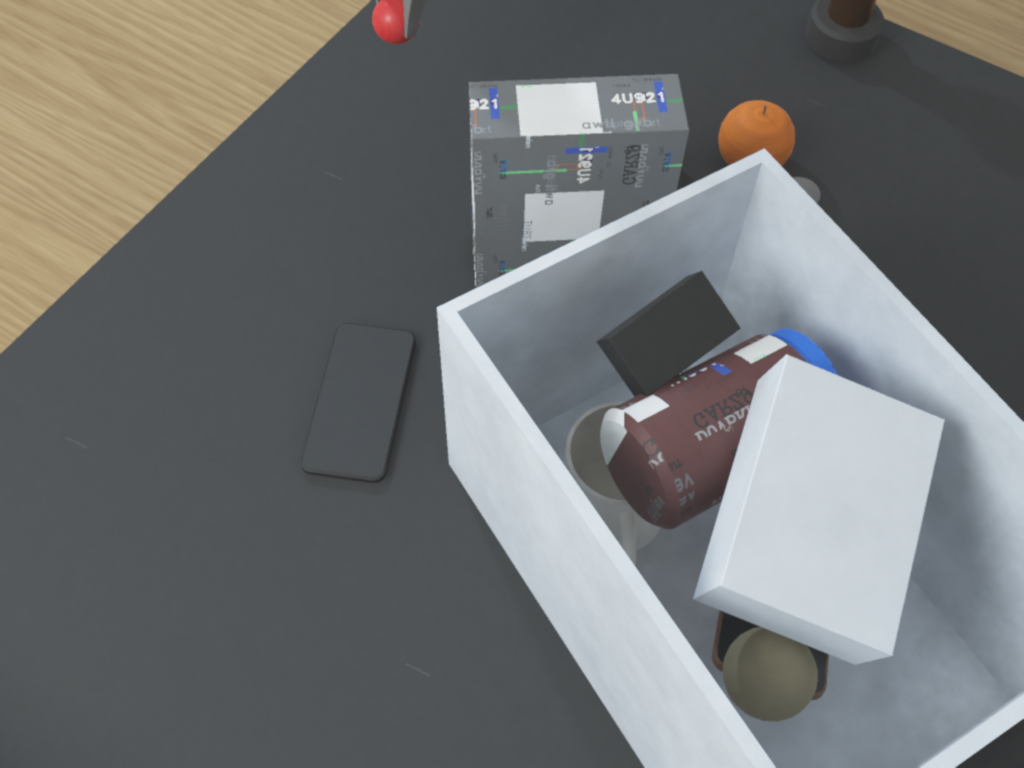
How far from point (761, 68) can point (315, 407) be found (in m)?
0.57

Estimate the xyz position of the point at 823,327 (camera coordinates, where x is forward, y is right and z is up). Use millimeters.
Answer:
(805, 221, 40)

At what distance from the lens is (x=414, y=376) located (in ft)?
3.10

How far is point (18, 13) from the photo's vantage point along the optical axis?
2023 millimetres

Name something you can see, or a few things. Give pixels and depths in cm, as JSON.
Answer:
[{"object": "ball", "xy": [769, 675], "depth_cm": 66.8}]

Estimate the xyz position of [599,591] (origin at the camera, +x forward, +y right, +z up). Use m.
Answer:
(0.680, 0.053, -0.125)

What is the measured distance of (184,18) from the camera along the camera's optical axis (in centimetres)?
202.2

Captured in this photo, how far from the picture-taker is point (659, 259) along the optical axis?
0.81 m

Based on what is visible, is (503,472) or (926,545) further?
(926,545)

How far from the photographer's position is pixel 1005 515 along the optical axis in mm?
718

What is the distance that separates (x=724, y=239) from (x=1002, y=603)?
0.32 meters

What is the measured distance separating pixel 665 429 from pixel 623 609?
0.12 m

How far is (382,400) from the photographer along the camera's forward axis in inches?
36.29

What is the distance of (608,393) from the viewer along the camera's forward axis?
0.93 m

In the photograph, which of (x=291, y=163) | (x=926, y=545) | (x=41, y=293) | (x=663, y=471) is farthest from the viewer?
(x=41, y=293)

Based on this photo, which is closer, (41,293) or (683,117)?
(683,117)

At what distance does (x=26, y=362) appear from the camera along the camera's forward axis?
94.5cm

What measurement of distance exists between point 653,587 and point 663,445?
0.18m
